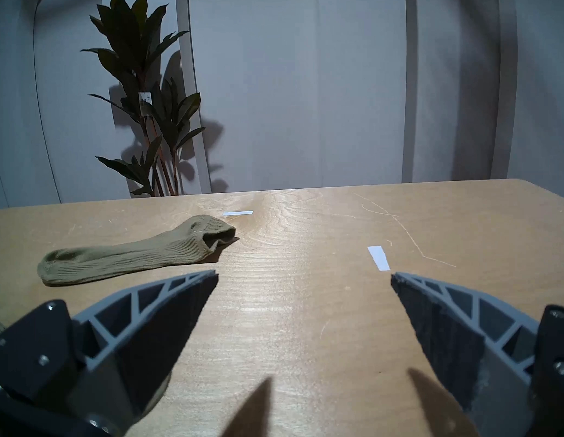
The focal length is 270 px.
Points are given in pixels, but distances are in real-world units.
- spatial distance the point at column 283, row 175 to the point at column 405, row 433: 1.77 meters
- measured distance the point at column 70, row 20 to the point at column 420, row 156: 2.65 meters
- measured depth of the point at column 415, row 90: 1.57 meters
